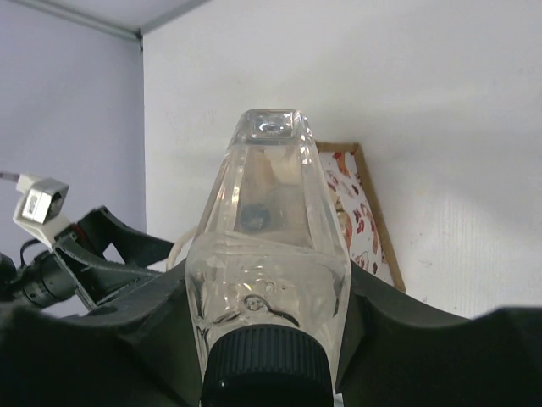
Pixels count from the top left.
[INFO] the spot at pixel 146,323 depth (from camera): 6.0 cm
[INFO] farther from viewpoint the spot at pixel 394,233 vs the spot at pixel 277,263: the spot at pixel 394,233
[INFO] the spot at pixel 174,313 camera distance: 7.6 cm
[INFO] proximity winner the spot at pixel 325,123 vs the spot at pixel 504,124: the spot at pixel 504,124
